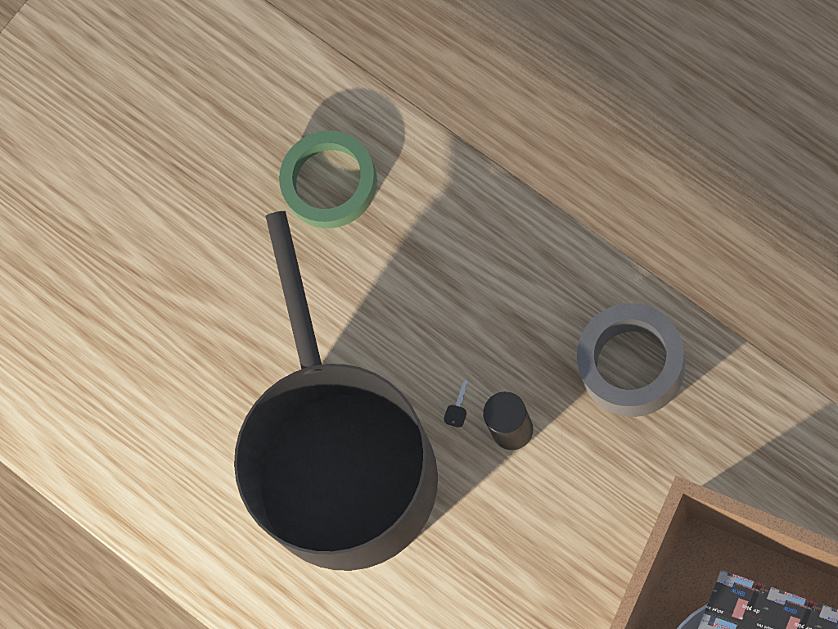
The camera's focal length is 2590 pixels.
Please report the distance between the lens and the key at pixel (457, 409). In m, please. Roughly is fine.
about 2.8 metres
Could you estimate how far the pot at pixel (332, 450) is from the camera? In m, please. Roughly is fine.
about 2.8 metres
What's the range from the camera to the spot at (326, 366)? In m, please. Roughly is fine.
about 2.7 metres
From the spot at (294, 504), how far is the key at pixel (457, 409)? In m, please. Roughly is fine.
about 0.2 metres
what depth is the spot at (294, 504) at
In m, please. Roughly is fine.
about 2.8 metres
distance from camera to the spot at (720, 541)? In m, please. Roughly is fine.
about 2.7 metres
Find the distance between the spot at (598, 376) and the camera. In m, please. Roughly is fine.
about 2.7 metres
What depth does the camera see the spot at (770, 559) at? In m, please. Roughly is fine.
about 2.7 metres
